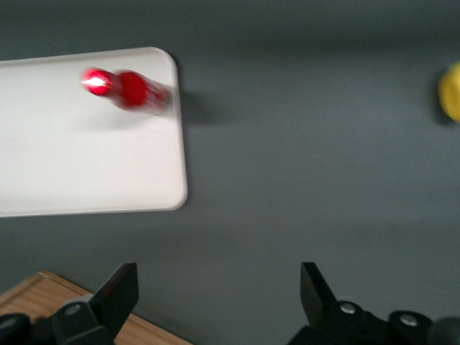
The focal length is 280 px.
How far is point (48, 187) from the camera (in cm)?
48.7
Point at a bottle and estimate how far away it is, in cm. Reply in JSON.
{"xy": [129, 90], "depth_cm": 33.6}
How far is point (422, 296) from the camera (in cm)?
48.4
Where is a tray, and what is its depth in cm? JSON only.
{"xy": [71, 165], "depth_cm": 48.0}
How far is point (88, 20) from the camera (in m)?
0.448
